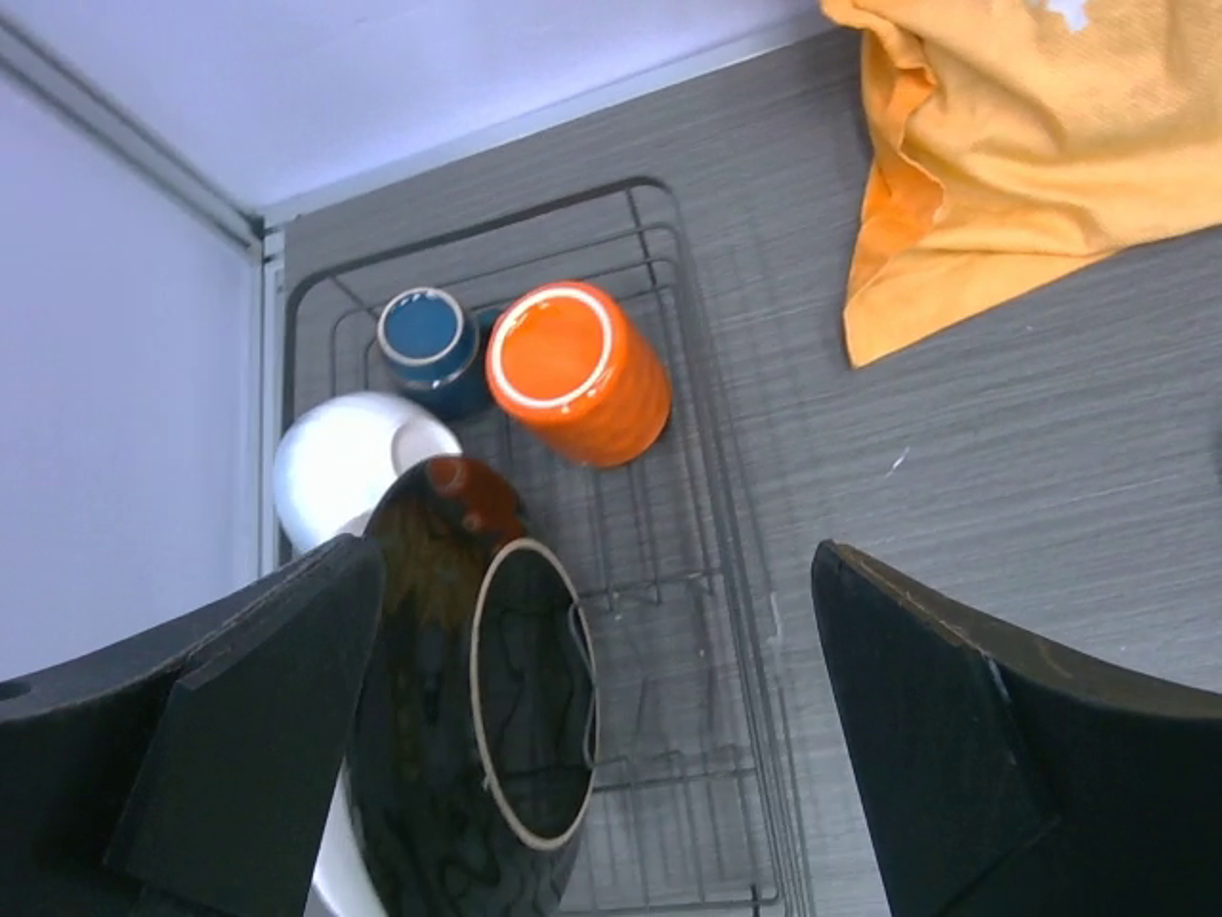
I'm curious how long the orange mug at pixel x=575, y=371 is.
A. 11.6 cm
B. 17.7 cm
A
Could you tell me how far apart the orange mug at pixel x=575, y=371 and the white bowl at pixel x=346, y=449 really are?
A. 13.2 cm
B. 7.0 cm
A
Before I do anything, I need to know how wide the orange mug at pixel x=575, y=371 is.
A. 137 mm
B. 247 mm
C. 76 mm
C
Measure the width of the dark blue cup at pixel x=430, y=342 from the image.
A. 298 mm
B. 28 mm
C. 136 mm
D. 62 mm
D
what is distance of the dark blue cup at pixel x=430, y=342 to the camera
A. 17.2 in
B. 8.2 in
A
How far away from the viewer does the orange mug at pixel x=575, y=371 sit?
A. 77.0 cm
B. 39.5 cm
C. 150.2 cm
B
